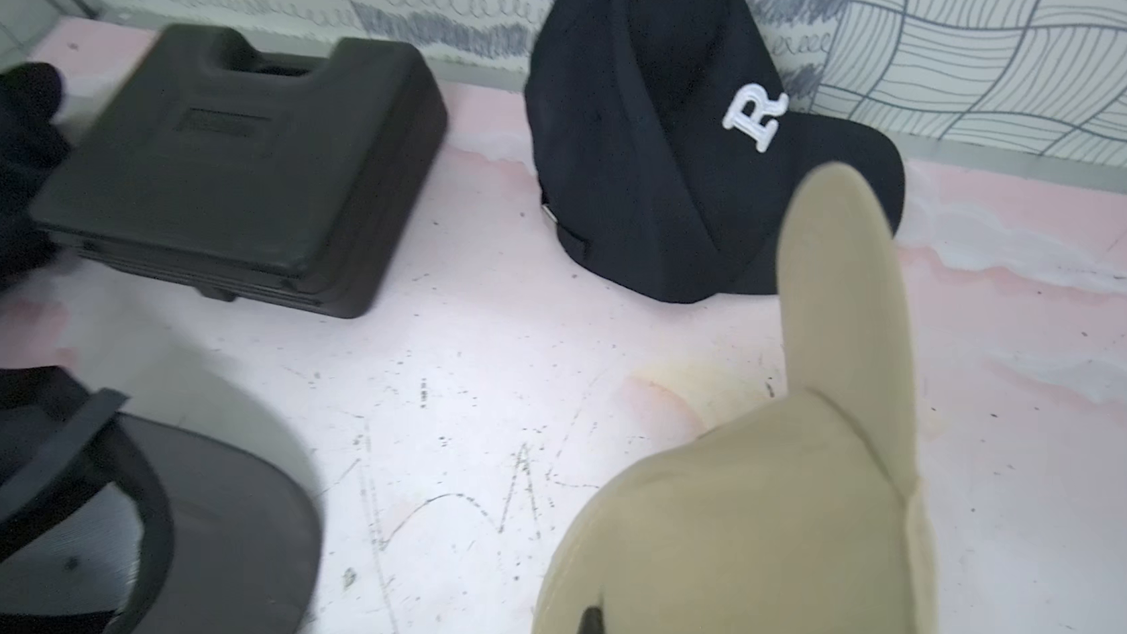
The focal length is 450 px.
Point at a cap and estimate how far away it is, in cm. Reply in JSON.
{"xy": [632, 128], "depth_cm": 24.8}
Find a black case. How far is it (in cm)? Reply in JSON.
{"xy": [239, 181], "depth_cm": 29.3}
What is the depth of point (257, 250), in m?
0.271
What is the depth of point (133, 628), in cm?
22.5
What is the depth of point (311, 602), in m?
0.262
